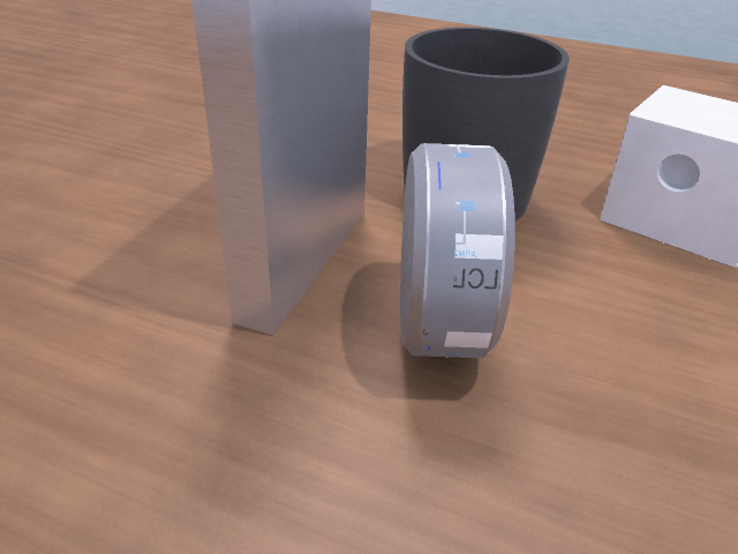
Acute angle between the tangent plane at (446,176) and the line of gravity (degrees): 73
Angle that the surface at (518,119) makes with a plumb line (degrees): 2
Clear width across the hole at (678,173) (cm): 2
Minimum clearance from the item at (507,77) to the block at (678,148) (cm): 4
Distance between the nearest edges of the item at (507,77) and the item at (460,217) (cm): 4
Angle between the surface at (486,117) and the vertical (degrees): 2
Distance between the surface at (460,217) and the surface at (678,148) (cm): 17
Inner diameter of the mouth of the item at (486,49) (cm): 8
